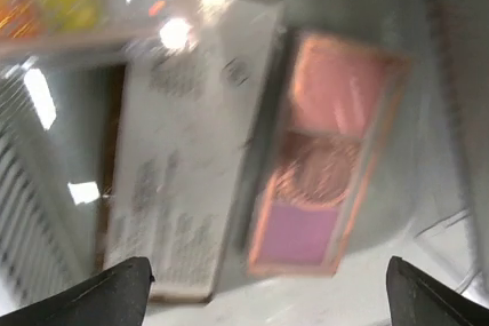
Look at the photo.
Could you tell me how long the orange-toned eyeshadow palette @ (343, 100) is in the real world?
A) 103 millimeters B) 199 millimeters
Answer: A
